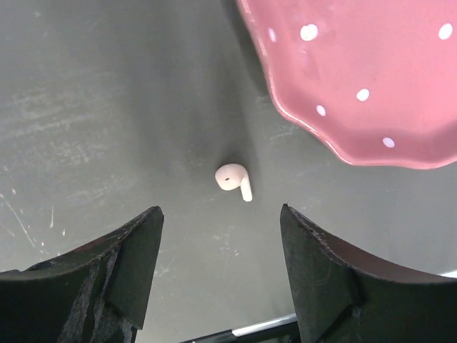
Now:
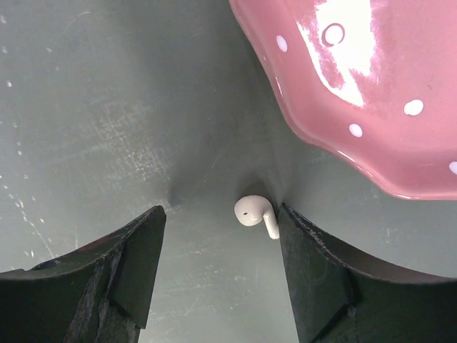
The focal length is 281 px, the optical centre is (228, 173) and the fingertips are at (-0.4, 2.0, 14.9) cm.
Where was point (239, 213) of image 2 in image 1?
[221, 179]
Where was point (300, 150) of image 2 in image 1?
[272, 125]
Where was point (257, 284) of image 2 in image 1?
[230, 242]
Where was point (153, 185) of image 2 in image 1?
[139, 154]
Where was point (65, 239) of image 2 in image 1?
[40, 209]
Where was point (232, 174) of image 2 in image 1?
[215, 144]
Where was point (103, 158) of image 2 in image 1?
[90, 128]
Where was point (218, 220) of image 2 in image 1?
[199, 186]
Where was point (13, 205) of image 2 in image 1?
out of view
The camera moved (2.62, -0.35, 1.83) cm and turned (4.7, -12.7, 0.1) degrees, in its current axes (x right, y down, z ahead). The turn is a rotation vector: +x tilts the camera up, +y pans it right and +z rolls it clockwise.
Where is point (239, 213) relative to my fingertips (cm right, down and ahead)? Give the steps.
Same point in image 1: (221, 179)
Lens distortion: small
With the camera's turn undone = (221, 179) rotated by (-4.7, 12.7, -0.1) degrees = (284, 203)
Disparity in x = 284 - 239 = 45 px
Pixels from centre = 284 - 228 = 56 px
Depth = (focal length × move right - pixels from centre × move ahead) / disparity = (281 × 2.62 - 56 × 1.83) / 45 = (736.22 - 102.48) / 45 = 633.74 / 45 = 14.1 cm
Right of the camera = (x - centre x) × depth / focal length = (239 - 228) × 14.1 / 281 = 0.6 cm
Down from the camera = (y - centre y) × depth / focal length = (213 - 173) × 14.1 / 281 = 2.0 cm
From the fingertips = (right, down, depth) - fingertips = (0.6, 2.0, 14.1) - (-0.4, 2.0, 14.9) = (1.0, 0.0, -0.8) cm
Would closing now pinch that exact spot? yes
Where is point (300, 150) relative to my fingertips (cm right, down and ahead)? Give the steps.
Same point in image 1: (272, 125)
Lens distortion: small
With the camera's turn undone = (272, 125) rotated by (-4.7, 12.7, -0.1) degrees = (338, 146)
Disparity in x = 338 - 300 = 38 px
Pixels from centre = 338 - 228 = 110 px
Depth = (focal length × move right - pixels from centre × move ahead) / disparity = (281 × 2.62 - 110 × 1.83) / 38 = (736.22 - 201.3) / 38 = 534.92 / 38 = 14.1 cm
Right of the camera = (x - centre x) × depth / focal length = (300 - 228) × 14.1 / 281 = 3.6 cm
Down from the camera = (y - centre y) × depth / focal length = (150 - 173) × 14.1 / 281 = -1.2 cm
From the fingertips = (right, down, depth) - fingertips = (3.6, -1.2, 14.1) - (-0.4, 2.0, 14.9) = (4.0, -3.2, -0.8) cm
Would closing now pinch that exact spot? no
